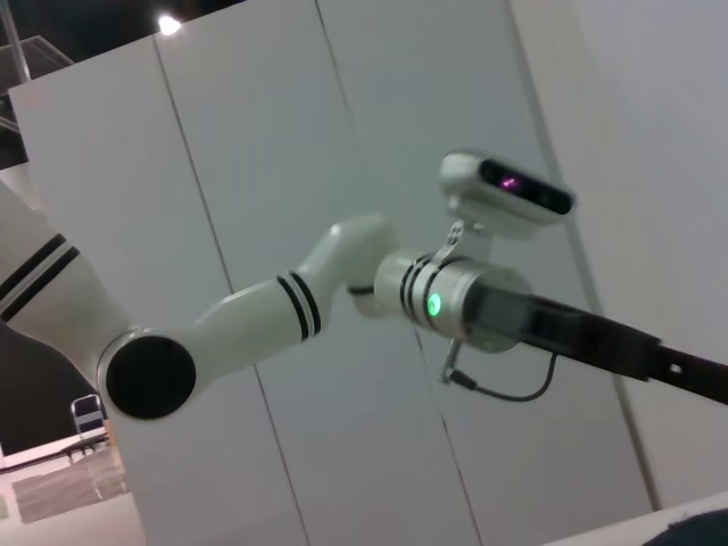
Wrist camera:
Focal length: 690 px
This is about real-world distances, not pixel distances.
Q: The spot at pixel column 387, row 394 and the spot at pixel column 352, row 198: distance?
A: ~0.46 m
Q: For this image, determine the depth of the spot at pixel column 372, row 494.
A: ~1.60 m
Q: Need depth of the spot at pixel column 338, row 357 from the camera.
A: ~1.61 m
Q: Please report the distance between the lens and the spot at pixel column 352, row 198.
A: ~1.59 m
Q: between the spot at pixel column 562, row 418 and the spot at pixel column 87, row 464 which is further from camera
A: the spot at pixel column 87, row 464
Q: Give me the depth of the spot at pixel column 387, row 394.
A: ~1.60 m
